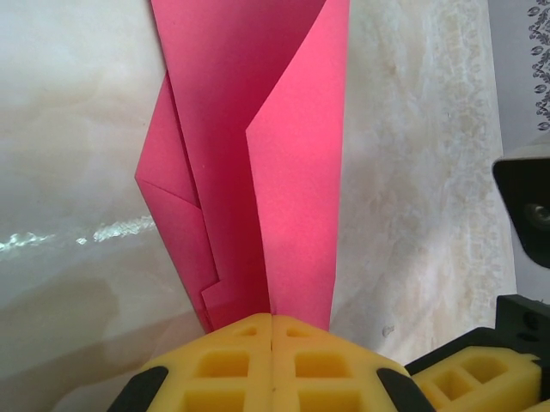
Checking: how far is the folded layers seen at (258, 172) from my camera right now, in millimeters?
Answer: Somewhere near 88 millimeters.
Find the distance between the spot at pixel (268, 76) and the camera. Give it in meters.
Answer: Estimated at 0.09 meters.
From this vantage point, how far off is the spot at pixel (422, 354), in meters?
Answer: It's about 0.22 meters away.
